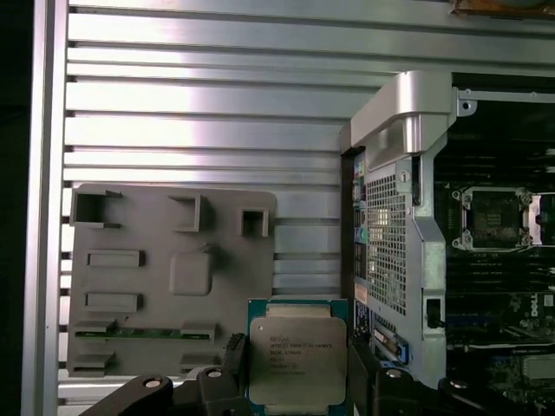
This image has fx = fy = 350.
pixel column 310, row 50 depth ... 40 centimetres
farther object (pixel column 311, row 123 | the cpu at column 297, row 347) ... pixel column 311, row 123
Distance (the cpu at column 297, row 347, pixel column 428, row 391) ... 6 centimetres
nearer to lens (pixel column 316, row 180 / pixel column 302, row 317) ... pixel column 302, row 317
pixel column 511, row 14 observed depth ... 42 centimetres
